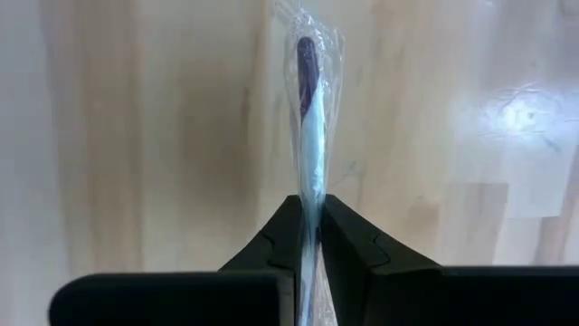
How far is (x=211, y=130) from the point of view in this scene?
0.362 ft

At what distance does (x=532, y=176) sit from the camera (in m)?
0.157

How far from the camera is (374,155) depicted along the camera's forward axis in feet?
0.427

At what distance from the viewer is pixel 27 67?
0.092 meters

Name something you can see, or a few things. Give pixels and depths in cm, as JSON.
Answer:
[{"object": "wrapped toothbrush", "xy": [310, 136], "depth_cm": 11.9}]

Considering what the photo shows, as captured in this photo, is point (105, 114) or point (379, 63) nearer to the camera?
point (105, 114)

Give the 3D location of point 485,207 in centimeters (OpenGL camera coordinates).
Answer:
(10.4, -2.5, -15.3)

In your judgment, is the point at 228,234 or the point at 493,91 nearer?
the point at 228,234

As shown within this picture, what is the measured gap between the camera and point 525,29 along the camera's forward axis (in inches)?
5.43

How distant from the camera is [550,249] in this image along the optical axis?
17.2cm

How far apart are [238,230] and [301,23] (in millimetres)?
85

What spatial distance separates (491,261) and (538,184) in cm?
4.9

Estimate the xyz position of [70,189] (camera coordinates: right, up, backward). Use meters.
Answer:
(-0.076, -0.010, -0.102)

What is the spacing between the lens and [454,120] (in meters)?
0.138

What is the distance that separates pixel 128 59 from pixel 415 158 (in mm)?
124

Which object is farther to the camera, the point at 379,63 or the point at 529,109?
the point at 529,109

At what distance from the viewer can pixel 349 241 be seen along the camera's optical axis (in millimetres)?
71

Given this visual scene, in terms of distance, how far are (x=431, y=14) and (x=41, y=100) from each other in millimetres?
151
